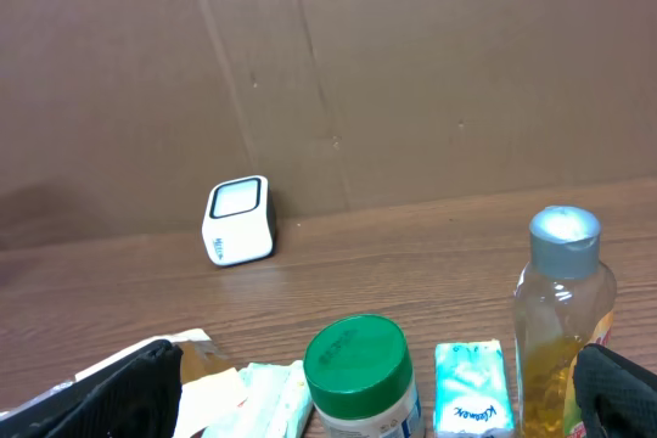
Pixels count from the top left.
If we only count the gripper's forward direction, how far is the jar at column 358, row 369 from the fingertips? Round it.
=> Close to 4 inches.
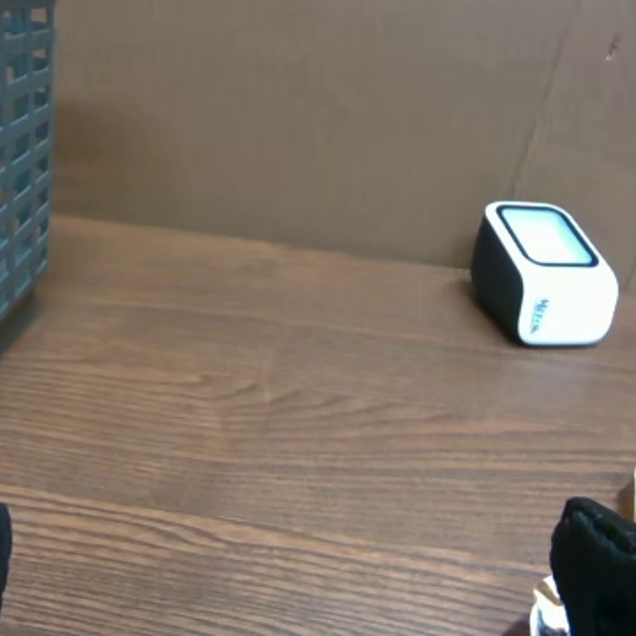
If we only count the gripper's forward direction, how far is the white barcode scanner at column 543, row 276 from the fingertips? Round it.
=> Close to 14 inches.
